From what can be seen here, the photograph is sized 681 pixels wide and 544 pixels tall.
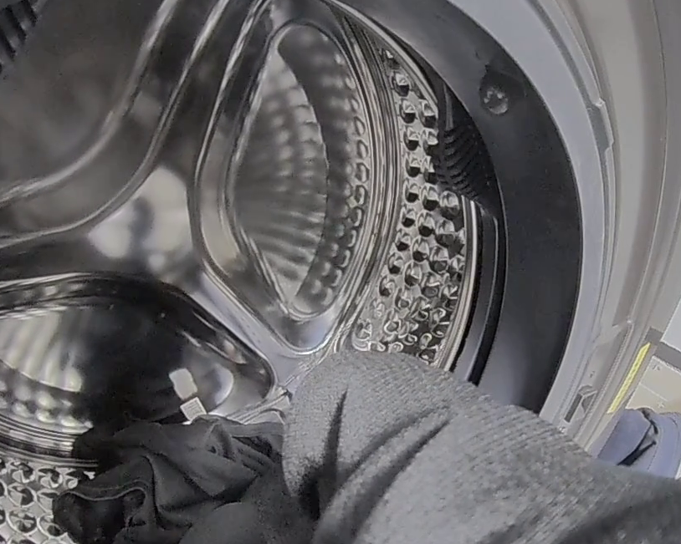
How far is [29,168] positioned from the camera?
0.946 ft

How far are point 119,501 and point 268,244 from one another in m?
0.261

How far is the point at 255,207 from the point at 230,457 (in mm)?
224

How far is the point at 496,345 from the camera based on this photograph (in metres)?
0.217

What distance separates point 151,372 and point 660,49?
461 millimetres

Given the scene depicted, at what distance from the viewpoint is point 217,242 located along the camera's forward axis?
1.288 feet

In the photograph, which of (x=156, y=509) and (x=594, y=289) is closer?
(x=594, y=289)

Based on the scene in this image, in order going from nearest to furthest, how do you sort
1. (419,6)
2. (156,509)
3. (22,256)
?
(419,6), (156,509), (22,256)

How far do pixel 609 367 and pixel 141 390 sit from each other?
16.54 inches

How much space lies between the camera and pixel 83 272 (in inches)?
13.39

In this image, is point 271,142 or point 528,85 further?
point 271,142

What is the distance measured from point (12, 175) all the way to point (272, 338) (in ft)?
0.928

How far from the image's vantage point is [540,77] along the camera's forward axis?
0.355ft

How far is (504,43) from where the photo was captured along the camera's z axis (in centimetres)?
9.7

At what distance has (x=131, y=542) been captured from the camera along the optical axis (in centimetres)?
24.0

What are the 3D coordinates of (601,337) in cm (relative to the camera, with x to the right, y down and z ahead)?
(14.7, 3.5, 21.7)

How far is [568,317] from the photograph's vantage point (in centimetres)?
17.7

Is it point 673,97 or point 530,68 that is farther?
point 673,97

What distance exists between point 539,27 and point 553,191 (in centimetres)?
6.2

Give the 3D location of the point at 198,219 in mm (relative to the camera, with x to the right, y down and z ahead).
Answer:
(-123, -46, 374)

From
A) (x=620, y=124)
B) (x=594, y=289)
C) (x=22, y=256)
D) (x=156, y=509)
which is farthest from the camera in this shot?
(x=22, y=256)

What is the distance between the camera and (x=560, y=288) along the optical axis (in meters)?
0.174

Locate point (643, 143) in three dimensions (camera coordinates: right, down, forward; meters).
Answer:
(0.132, -0.060, 0.161)
